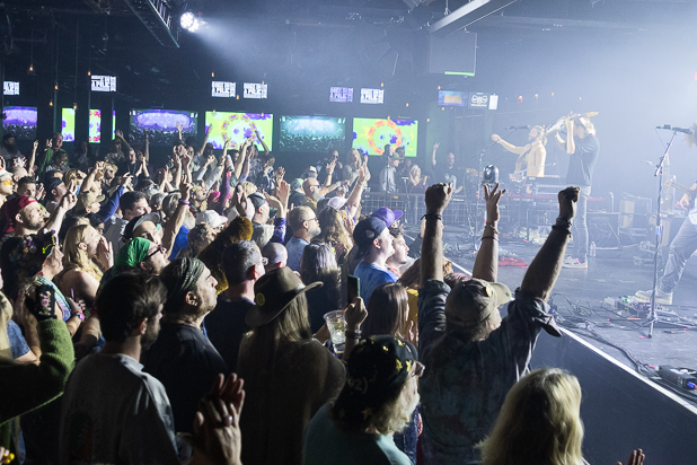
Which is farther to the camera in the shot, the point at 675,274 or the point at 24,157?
the point at 24,157

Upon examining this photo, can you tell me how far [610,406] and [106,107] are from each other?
1553 cm

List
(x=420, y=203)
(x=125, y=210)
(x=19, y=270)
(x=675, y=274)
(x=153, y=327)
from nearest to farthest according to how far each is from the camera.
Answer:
(x=153, y=327)
(x=19, y=270)
(x=125, y=210)
(x=675, y=274)
(x=420, y=203)

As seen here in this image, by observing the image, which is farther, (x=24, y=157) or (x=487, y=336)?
(x=24, y=157)

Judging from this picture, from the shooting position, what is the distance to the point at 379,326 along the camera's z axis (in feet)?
9.41

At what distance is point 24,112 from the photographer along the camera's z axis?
17167 mm

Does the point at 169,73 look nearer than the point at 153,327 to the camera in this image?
No

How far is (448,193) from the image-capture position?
10.8ft

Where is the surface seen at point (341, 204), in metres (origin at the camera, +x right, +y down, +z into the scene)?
(-0.07, -0.27, 6.76)

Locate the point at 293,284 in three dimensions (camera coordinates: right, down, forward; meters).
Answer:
(-0.20, 0.19, 2.63)

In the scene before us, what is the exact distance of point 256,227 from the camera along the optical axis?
184 inches

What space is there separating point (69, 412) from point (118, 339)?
245 millimetres

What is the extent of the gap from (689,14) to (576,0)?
229 cm

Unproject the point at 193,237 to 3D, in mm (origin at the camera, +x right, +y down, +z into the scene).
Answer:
(-994, 25, 4577)

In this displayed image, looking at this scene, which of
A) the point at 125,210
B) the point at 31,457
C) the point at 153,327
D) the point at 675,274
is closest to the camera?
the point at 153,327

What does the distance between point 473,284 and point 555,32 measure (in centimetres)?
1585

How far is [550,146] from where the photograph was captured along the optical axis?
17497 millimetres

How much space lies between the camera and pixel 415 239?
9.30 meters

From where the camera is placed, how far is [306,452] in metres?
1.87

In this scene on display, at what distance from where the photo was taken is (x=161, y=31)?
13.4 meters

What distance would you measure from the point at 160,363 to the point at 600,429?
3377mm

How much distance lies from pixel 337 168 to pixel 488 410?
14.1 m

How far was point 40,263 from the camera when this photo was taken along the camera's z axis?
365 centimetres
